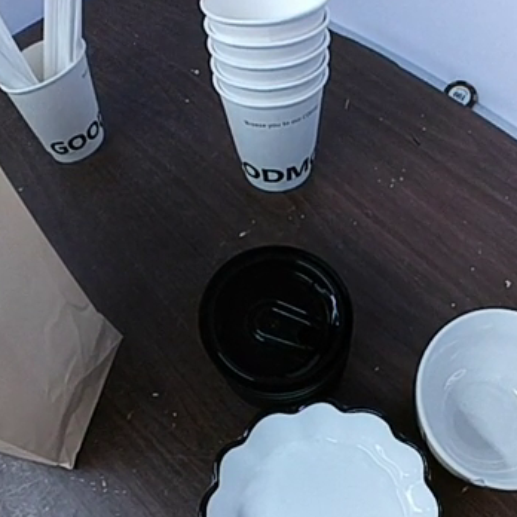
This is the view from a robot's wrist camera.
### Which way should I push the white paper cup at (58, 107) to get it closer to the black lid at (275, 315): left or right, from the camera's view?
right

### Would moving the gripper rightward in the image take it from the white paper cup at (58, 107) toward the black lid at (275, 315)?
yes

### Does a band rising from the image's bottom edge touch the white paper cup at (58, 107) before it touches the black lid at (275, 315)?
no

